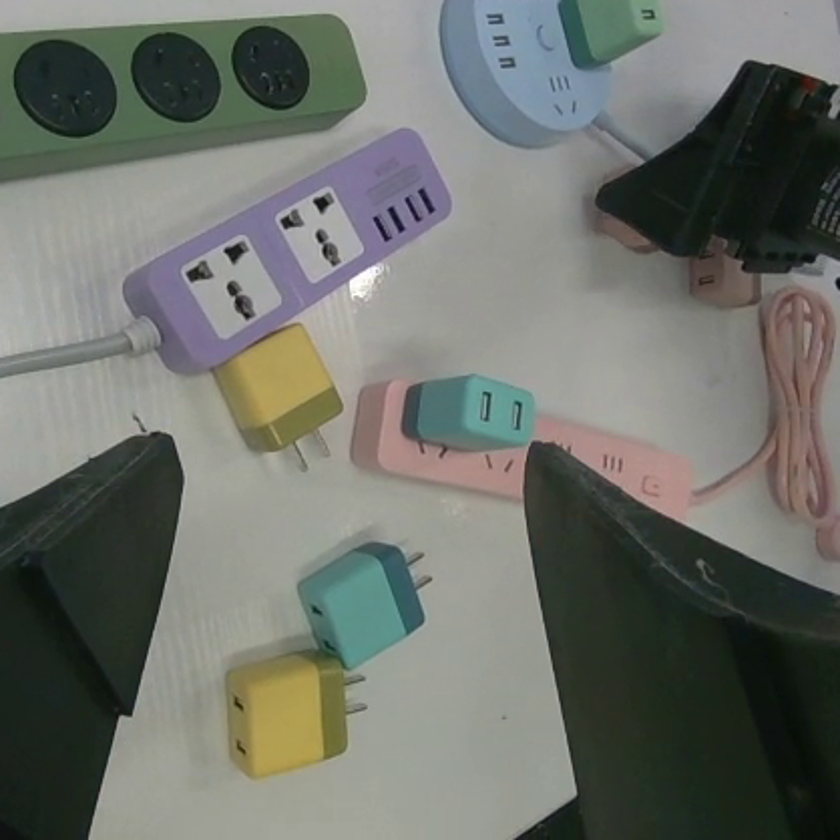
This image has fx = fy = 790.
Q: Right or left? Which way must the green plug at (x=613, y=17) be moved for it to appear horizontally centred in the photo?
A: left
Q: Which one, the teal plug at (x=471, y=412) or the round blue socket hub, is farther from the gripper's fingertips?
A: round blue socket hub
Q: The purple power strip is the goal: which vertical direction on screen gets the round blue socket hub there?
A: down
